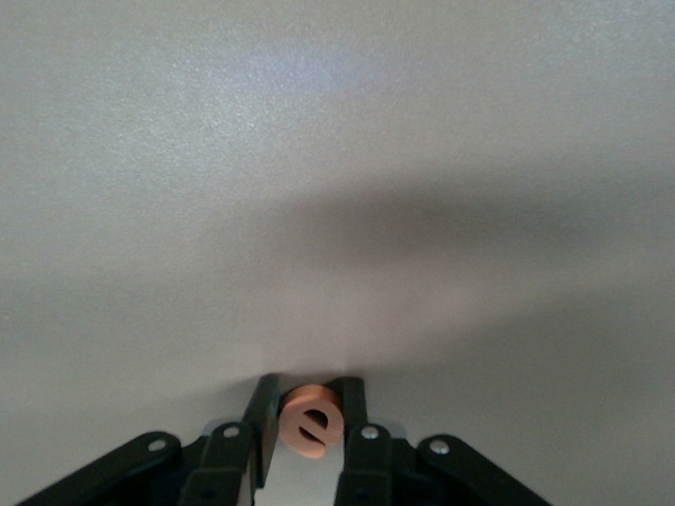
Checking: how far is pixel x=439, y=305 from pixel x=601, y=65, in centimeters? Return JSON.
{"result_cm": 9.6}
What's the range from the camera to pixel x=289, y=380, in centimeters? Return JSON.
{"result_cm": 15.9}
Pixel x=14, y=314 vs pixel x=573, y=77, which is nearer the lens? Return JSON.
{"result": "pixel x=573, y=77"}
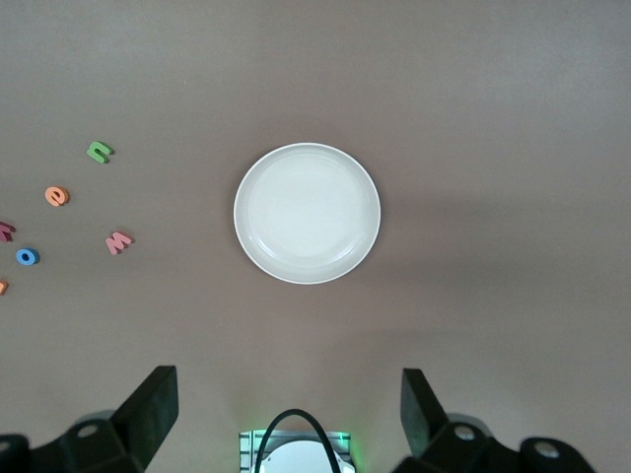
Checking: how far is pixel x=384, y=441 from pixel x=147, y=67, in centimeters? Return JSON.
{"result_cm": 70.1}
What's the range from the camera to pixel x=105, y=248, in centimeters? Return JSON.
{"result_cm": 54.8}
Pixel x=466, y=151 vs pixel x=398, y=380, which is nearer the lens? Return JSON.
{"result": "pixel x=466, y=151"}
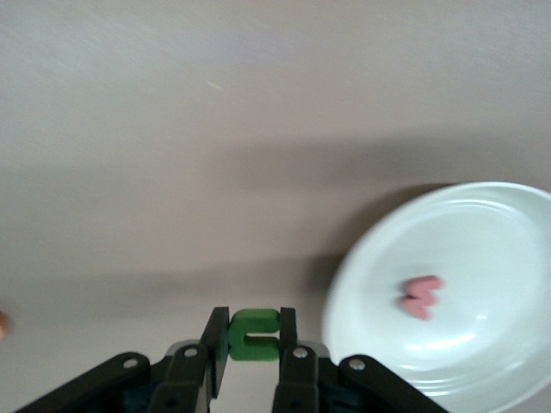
Checking: how far is pixel x=266, y=313 from pixel x=22, y=109, in centimeters? Return JSON.
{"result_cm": 19.2}
What's the range from the camera to pixel x=394, y=203, in centimeters? Return JSON.
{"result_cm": 23.2}
Pixel x=73, y=230 vs pixel x=266, y=313, which is nearer the lens? Return JSON.
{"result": "pixel x=266, y=313"}
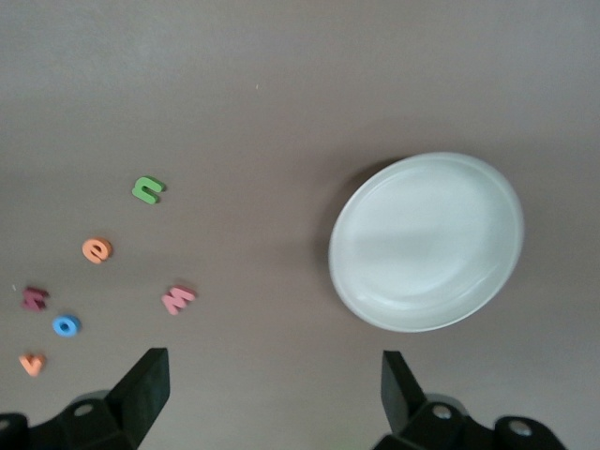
Checking: how far is pixel x=561, y=162 from pixel x=77, y=195, in centimeters? Return JSON.
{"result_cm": 49.6}
What's the range from the camera to pixel x=165, y=177, in centimeters? Return JSON.
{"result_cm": 36.1}
Pixel x=3, y=337 vs pixel x=52, y=63, which is nearer the lens? Return JSON.
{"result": "pixel x=52, y=63"}
